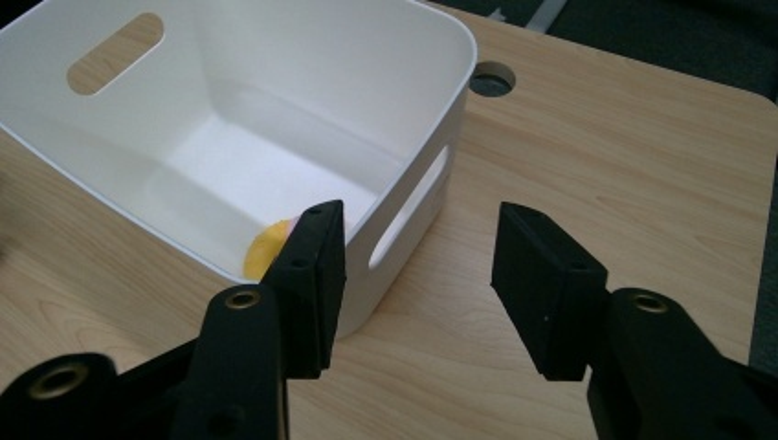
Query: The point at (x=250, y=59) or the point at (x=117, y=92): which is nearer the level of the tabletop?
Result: The point at (x=250, y=59).
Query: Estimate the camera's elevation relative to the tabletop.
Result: 11in.
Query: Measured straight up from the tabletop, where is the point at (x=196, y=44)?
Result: 3in.
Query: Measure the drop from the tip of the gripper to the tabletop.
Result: 7in.
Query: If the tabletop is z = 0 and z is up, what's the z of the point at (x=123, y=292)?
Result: 0in.
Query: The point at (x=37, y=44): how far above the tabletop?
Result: 5in.
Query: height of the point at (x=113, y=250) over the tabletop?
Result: 0in.
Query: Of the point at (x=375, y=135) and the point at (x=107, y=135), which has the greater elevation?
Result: The point at (x=107, y=135).
